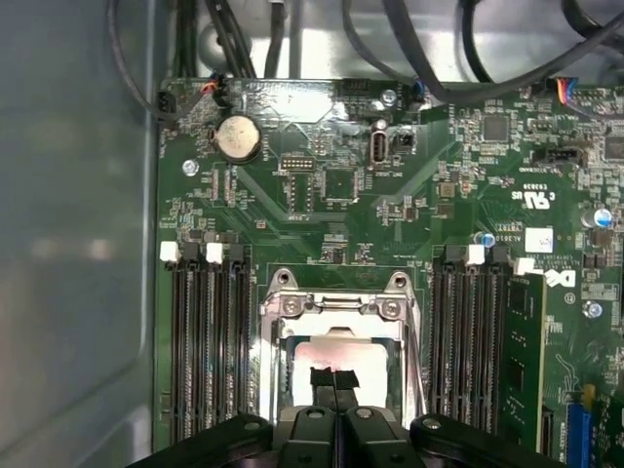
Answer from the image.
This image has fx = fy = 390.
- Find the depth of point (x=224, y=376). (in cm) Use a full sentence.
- Point (x=224, y=376) has a depth from the camera of 19 cm.
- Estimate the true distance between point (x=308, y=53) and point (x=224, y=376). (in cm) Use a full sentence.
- Measured point to point, point (x=308, y=53) and point (x=224, y=376) are 17 cm apart.
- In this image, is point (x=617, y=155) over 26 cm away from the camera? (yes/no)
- no
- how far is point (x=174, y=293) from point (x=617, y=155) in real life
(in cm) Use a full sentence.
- distance from point (x=617, y=155) to point (x=174, y=293) is roughly 22 cm
